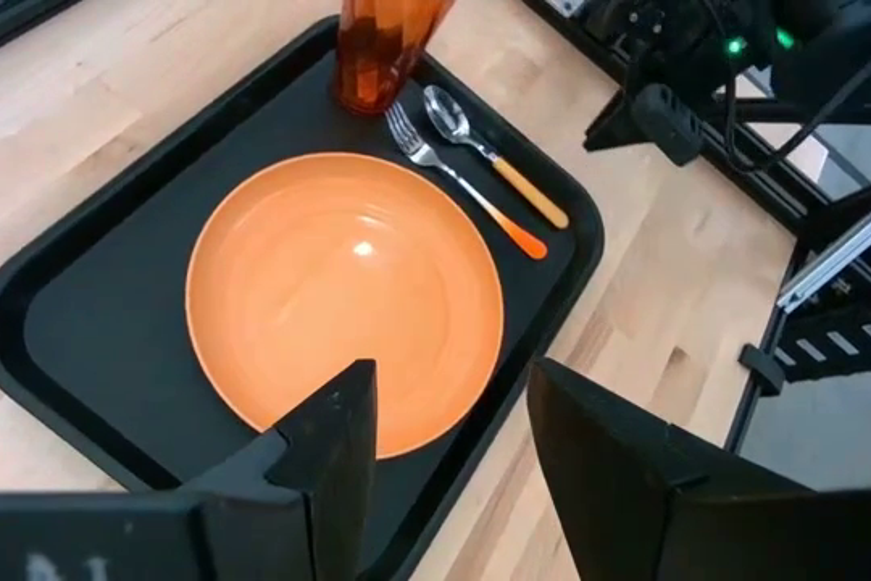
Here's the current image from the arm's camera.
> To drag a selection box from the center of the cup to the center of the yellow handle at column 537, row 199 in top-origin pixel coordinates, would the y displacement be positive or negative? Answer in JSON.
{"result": "positive"}
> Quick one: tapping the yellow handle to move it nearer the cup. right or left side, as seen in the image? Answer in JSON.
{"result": "right"}
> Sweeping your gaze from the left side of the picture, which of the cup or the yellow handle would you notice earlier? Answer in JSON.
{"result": "the cup"}
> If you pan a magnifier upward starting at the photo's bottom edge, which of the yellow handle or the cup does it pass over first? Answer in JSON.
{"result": "the yellow handle"}
